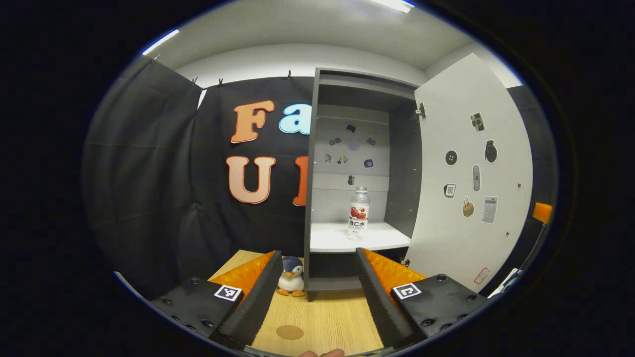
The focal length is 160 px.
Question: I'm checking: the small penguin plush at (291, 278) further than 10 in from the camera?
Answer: Yes.

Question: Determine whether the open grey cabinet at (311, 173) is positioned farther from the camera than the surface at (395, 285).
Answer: Yes.

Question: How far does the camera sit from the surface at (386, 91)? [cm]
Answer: 42.2 cm.

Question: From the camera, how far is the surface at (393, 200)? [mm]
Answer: 629 mm.

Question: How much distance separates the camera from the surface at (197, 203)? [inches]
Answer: 31.8 in.

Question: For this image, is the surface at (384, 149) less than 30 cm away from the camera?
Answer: No.

